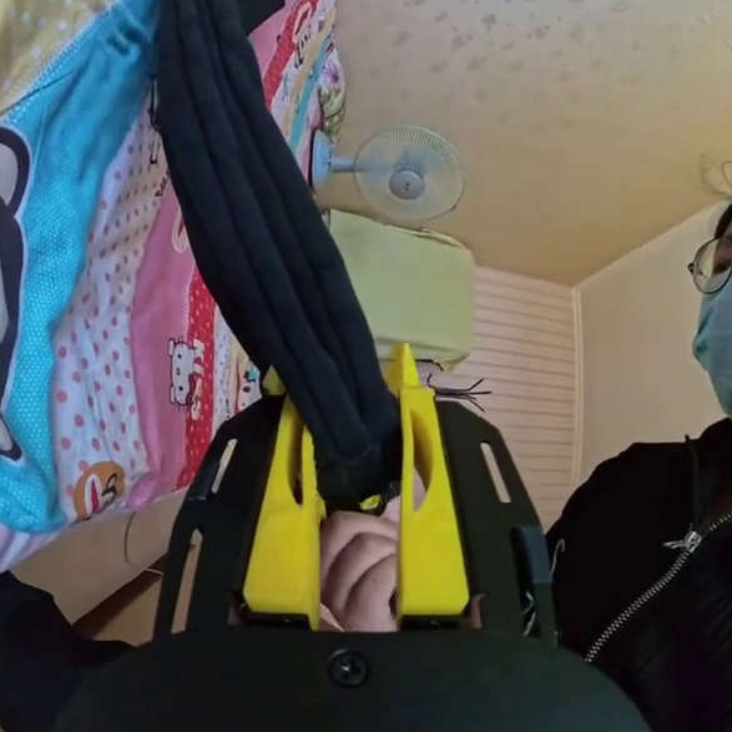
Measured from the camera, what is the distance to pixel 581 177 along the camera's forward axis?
74.22 inches

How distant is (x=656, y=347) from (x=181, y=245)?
10.212 feet

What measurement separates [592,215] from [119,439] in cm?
300.5

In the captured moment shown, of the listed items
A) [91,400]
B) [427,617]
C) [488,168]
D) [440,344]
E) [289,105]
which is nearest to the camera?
[427,617]

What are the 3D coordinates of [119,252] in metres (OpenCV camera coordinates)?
(-0.244, -0.118, 0.291)

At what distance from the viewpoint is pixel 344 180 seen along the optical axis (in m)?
2.26

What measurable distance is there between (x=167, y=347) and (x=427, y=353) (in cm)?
242.9

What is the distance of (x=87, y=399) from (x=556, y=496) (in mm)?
3798

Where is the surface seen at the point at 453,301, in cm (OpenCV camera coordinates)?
(71.2, -53.5, 281.2)

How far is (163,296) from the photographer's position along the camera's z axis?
0.40 m

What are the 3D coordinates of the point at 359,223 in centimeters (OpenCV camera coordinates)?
(-4.8, -112.1, 266.3)

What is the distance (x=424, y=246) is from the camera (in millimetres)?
2817

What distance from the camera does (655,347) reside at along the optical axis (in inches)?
88.37

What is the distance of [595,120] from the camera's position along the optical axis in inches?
55.93

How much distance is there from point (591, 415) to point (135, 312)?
12.097 ft

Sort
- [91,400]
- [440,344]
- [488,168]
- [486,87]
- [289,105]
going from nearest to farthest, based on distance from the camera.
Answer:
[91,400], [289,105], [486,87], [488,168], [440,344]

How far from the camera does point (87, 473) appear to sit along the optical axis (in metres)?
0.24

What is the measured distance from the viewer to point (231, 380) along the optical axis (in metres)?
0.69

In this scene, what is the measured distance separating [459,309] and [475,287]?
56.0cm

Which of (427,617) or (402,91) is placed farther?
(402,91)

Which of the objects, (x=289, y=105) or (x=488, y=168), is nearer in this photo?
(x=289, y=105)

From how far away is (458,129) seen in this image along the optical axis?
1742 millimetres
